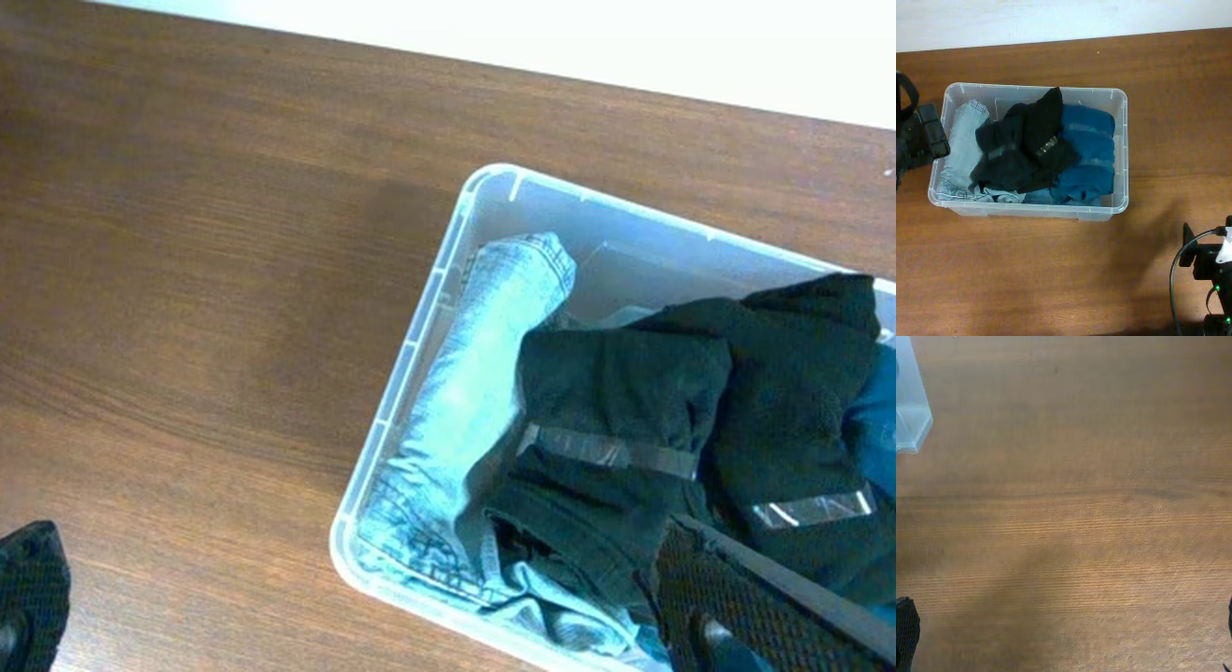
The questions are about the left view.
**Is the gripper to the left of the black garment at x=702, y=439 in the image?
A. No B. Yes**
B

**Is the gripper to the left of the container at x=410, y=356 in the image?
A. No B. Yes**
B

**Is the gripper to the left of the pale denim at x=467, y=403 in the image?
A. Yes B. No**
A

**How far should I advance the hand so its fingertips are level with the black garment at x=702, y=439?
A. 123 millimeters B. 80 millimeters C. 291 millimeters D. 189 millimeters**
D

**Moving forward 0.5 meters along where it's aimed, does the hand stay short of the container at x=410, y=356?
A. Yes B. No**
B

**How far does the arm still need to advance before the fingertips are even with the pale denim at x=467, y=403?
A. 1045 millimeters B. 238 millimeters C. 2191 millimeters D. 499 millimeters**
B

